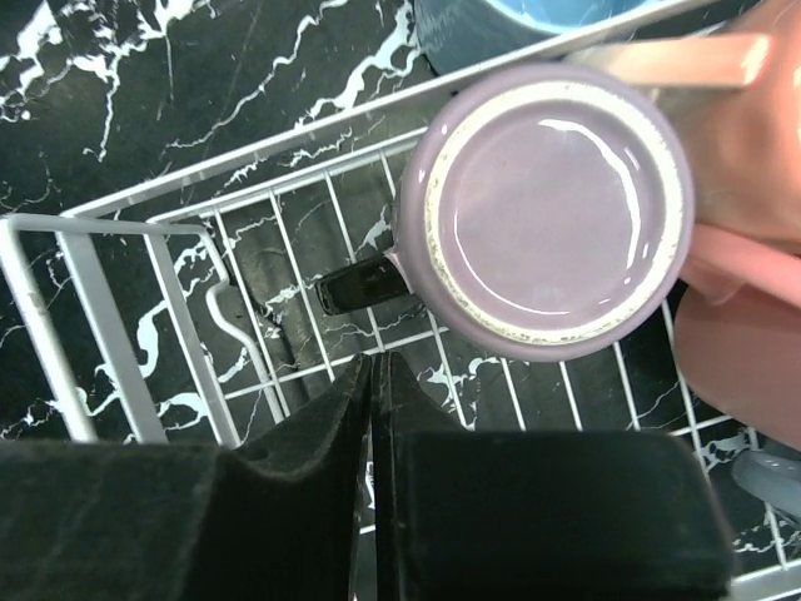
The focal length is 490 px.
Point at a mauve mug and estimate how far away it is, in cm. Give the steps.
Pixel: (543, 203)
Edge pixels: (460, 333), (633, 89)
Size in pixels = √((633 - 460)² + (333 - 89)²) = 299 px
Real size ≈ 7.8 cm
Depth = focal length · real size / size in pixels = 490 · 7.8 / 299 = 12.8 cm
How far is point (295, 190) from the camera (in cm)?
26.0
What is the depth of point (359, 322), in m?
0.269
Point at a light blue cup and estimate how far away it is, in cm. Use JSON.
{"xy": [459, 31], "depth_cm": 19.6}
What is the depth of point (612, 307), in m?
0.136
